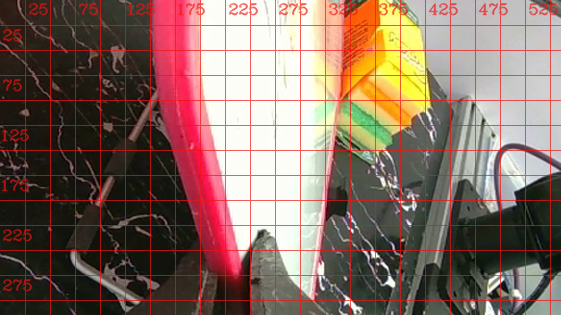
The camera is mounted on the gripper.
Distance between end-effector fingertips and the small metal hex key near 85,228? 14.1cm
